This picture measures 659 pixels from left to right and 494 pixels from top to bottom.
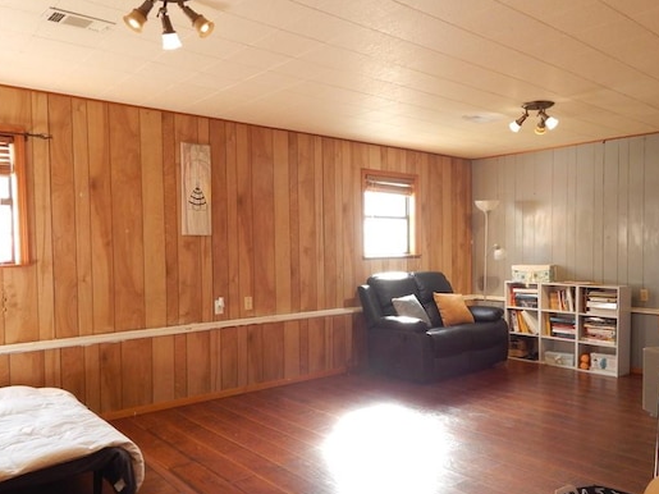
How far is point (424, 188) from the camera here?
6324mm

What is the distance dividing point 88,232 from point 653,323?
16.6 feet

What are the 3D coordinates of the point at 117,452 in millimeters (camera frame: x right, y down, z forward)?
(-993, 965, 2608)

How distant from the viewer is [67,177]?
397 centimetres

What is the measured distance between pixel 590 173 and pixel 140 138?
438cm

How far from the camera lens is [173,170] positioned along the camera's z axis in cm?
445

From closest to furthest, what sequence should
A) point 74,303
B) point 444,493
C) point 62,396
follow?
point 444,493 < point 62,396 < point 74,303

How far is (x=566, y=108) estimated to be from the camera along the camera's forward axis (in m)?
4.21

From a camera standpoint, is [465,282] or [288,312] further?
[465,282]

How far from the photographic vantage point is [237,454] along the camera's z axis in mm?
3368

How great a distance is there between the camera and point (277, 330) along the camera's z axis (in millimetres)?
5018

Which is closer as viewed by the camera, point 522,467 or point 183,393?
point 522,467

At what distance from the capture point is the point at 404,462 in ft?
10.3

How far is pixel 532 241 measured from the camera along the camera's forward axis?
619 centimetres

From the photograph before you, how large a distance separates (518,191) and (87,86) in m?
4.60

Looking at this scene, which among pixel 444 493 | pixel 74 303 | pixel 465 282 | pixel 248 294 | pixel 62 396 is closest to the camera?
pixel 444 493

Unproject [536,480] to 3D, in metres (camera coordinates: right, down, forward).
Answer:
(1.11, 1.25, 2.85)

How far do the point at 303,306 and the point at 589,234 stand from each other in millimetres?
3099

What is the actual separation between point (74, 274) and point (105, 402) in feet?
3.14

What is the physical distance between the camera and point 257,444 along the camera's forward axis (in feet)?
11.6

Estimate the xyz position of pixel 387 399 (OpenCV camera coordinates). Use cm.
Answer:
(48, 126, 447)

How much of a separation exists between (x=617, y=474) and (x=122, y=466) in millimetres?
2570
